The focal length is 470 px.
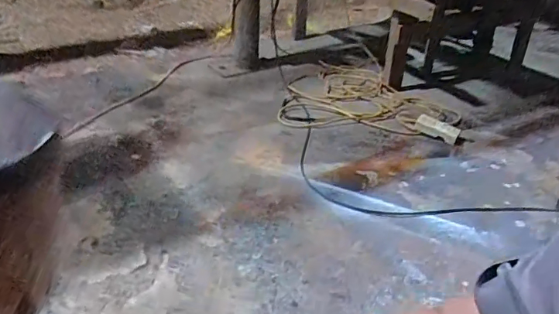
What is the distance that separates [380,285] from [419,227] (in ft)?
0.71

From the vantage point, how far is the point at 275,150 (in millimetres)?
1331

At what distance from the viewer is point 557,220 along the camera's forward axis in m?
1.08

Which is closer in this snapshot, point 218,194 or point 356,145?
point 218,194

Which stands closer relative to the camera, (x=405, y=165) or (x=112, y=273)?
(x=112, y=273)

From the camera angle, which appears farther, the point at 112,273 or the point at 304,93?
the point at 304,93

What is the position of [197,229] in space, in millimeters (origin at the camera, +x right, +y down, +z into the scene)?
(-178, 156, 1015)

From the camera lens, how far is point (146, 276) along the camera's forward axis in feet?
2.96

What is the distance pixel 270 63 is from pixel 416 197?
3.396 ft

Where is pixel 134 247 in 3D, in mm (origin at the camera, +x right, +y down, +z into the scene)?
(-300, 186, 971)

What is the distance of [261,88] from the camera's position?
1726 millimetres

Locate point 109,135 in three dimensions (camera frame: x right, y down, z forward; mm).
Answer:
(-485, -61, 1340)

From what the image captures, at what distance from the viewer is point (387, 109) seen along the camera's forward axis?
1560 millimetres

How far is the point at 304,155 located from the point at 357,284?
1.599ft

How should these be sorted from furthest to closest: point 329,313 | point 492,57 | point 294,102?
1. point 492,57
2. point 294,102
3. point 329,313

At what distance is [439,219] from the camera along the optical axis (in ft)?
3.56

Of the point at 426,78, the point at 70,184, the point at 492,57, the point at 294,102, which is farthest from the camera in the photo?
the point at 492,57

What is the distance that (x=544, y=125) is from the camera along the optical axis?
1512 millimetres

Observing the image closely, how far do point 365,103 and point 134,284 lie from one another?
101.6cm

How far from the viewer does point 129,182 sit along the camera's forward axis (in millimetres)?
1168

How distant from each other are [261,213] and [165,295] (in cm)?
30.3

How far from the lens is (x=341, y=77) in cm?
177.6

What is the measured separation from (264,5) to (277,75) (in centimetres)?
94.1
